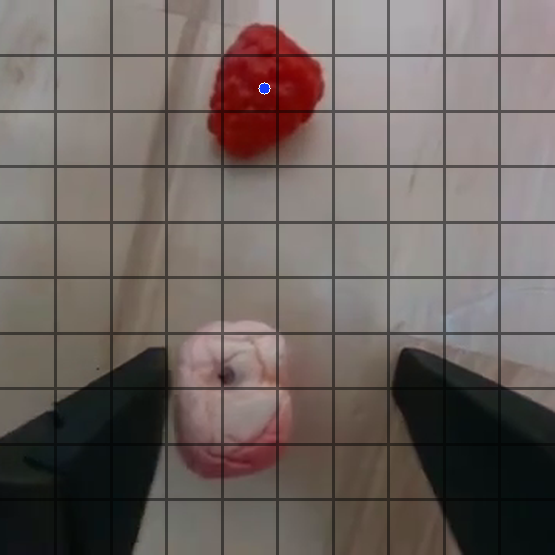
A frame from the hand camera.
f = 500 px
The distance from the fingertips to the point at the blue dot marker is 6 centimetres.
